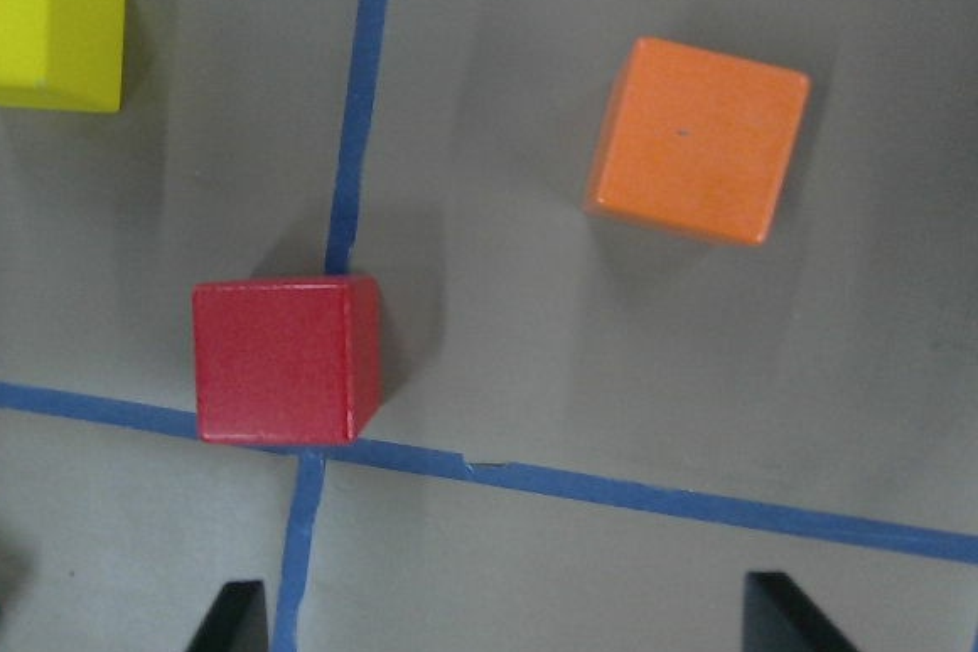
Robot, how far up or down in your own frame do you need to shift to line up with the red block? Answer: up 3.9 cm
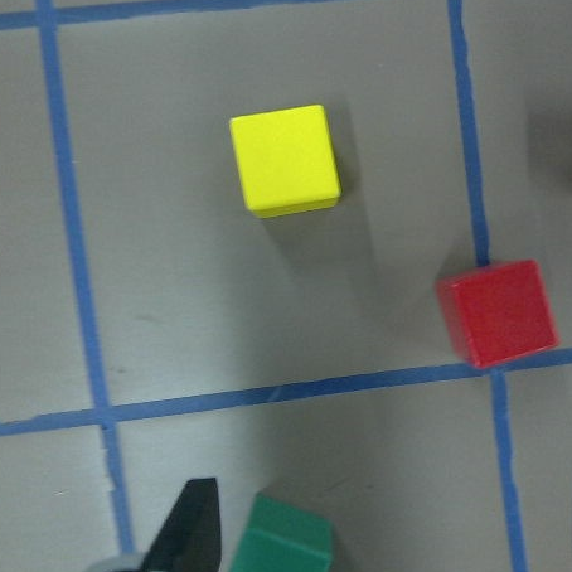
Robot, how far up or down in your own frame do you need to shift to line up with the red block? Answer: up 2.3 cm
